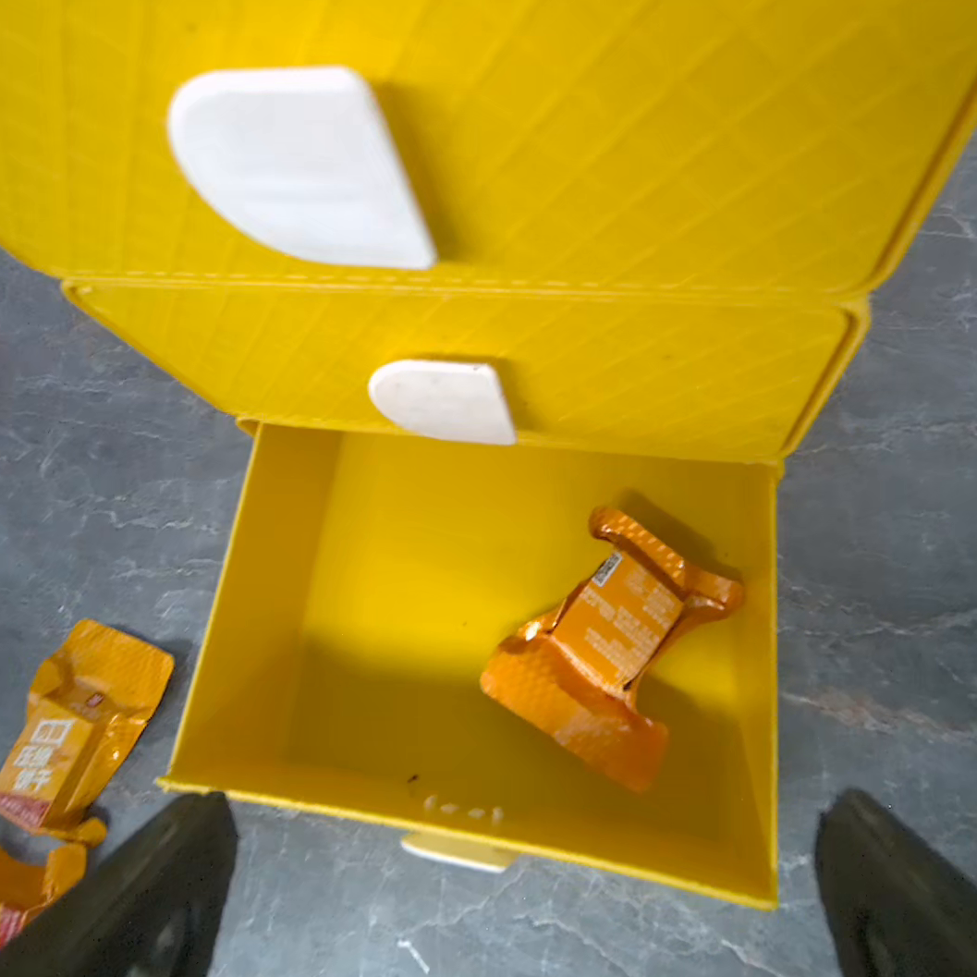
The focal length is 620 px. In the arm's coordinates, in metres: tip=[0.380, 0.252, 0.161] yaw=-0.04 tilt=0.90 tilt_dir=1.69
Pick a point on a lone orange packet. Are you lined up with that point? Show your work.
Lone orange packet: at (603, 649)
Where the gripper would land if it went straight down: (604, 791)
Error right in the image ≈ 0.003 m
Error up in the image ≈ 0.043 m
Image right, in the arm's axes = (cos(yaw), sin(yaw)) = (cos(-0.04), sin(-0.04)) = (0.999, -0.040)
Image up, in the arm's axes = (-sin(yaw), cos(yaw)) = (0.040, 0.999)
Move = error right × image right + error up × image up = 0.003 × (0.999, -0.040) + 0.043 × (0.040, 0.999) = (0.005, 0.043) m
Goal = tip + move = (0.380, 0.252) + (0.005, 0.043) = (0.385, 0.295) m
Length of the move = √(0.005² + 0.043²) = 0.043 m
Lined up (within 0.02 m)? 0.043 ≥ 0.02, so no
